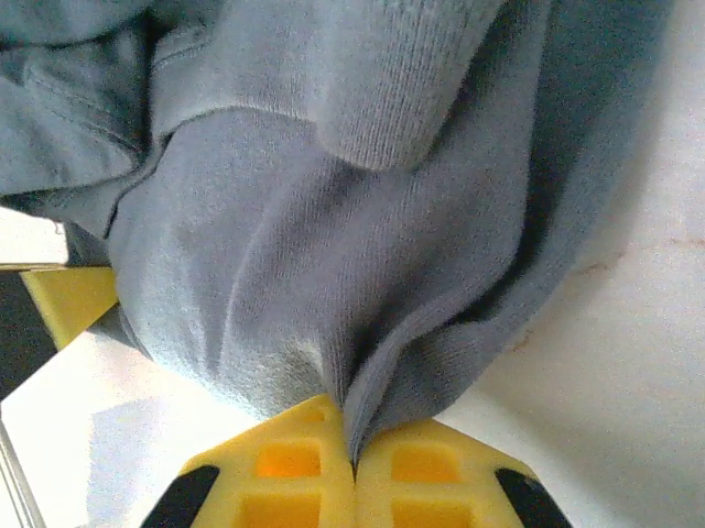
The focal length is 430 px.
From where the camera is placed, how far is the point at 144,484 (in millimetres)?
235

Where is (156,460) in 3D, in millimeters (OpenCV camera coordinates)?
(-100, 102, 222)

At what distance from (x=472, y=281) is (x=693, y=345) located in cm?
3.8

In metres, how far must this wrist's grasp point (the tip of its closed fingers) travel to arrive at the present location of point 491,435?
0.032

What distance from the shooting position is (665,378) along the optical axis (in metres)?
0.075

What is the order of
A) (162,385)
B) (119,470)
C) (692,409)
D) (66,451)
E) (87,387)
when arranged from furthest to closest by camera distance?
(66,451) > (87,387) > (119,470) > (162,385) > (692,409)

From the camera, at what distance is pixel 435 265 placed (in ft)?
0.285

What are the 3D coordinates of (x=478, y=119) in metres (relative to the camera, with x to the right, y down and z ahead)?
(0.024, -0.027, 0.081)

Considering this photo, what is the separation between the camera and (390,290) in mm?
88

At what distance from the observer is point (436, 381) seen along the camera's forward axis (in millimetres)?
83

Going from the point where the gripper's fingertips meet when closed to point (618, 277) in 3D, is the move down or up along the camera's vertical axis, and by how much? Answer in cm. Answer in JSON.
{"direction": "up", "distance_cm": 3.1}

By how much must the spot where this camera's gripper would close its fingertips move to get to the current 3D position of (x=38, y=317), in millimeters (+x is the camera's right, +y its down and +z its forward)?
(-127, -12, 78)

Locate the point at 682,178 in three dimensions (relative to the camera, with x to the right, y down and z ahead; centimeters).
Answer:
(5.6, -1.4, 7.2)

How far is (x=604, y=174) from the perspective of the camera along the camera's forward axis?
78 millimetres

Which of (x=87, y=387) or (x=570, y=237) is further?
(x=87, y=387)

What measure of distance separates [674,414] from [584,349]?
0.017 meters

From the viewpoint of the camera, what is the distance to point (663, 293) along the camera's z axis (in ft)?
0.246

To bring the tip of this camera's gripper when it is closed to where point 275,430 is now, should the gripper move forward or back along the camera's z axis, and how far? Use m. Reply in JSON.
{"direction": "back", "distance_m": 0.019}

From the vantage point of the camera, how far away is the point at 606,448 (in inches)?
3.24

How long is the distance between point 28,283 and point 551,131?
0.190 meters

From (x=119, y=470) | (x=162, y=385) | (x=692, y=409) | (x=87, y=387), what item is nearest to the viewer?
(x=692, y=409)

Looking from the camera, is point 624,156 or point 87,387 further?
point 87,387

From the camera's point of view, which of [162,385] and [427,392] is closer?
[427,392]

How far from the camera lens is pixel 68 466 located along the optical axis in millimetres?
337

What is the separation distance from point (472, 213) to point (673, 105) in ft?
0.122
